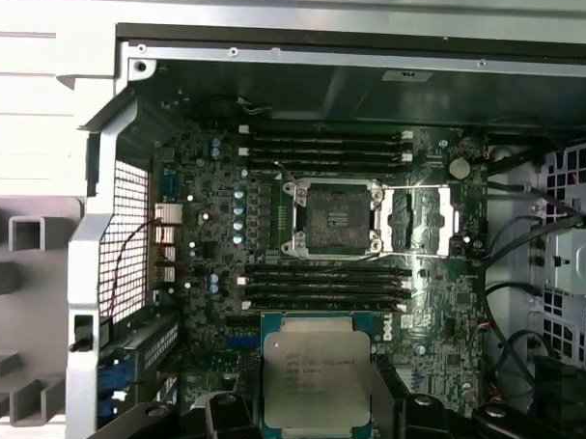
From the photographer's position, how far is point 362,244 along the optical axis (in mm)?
356

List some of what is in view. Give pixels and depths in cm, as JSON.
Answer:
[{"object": "cpu", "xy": [317, 380], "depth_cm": 15.0}]

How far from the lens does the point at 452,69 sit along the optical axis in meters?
0.212

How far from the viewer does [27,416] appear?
12.98 inches

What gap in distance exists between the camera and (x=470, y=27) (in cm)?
38.8

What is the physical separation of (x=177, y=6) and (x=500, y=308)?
43.7 centimetres

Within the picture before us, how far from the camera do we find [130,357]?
0.244 m

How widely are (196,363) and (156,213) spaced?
127 millimetres

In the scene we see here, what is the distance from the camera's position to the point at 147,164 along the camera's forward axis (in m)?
0.313

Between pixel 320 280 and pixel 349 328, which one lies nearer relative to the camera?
pixel 349 328

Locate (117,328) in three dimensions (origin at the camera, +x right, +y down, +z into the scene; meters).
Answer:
(-0.119, 0.074, 0.259)

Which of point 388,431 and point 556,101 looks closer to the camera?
point 388,431

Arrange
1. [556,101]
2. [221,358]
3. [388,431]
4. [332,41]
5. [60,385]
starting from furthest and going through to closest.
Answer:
[60,385] → [221,358] → [556,101] → [332,41] → [388,431]

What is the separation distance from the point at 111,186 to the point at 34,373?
10.24 inches

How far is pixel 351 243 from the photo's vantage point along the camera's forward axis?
14.01 inches

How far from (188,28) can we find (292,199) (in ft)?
0.595

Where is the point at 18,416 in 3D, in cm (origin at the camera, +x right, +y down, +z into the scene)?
(-23.5, 16.9, 32.5)

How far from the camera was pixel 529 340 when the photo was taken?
0.371 m
